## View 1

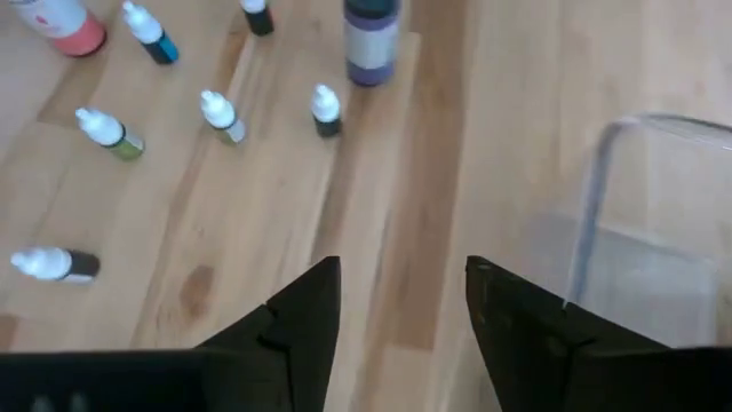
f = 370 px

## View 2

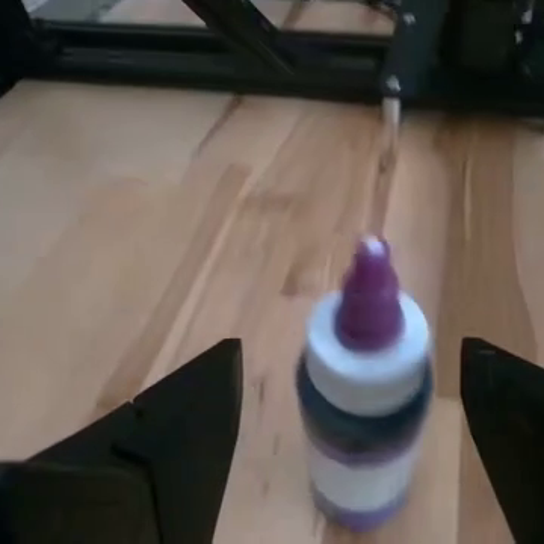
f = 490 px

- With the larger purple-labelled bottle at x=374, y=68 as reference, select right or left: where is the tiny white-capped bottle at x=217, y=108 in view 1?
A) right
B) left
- B
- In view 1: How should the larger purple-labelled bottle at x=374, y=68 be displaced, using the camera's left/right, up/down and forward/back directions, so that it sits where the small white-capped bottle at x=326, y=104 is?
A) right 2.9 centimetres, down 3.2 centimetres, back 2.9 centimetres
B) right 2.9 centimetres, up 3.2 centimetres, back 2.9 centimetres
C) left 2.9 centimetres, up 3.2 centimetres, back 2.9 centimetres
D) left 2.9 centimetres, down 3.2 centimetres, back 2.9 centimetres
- D
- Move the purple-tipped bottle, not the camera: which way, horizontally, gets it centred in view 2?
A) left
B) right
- A
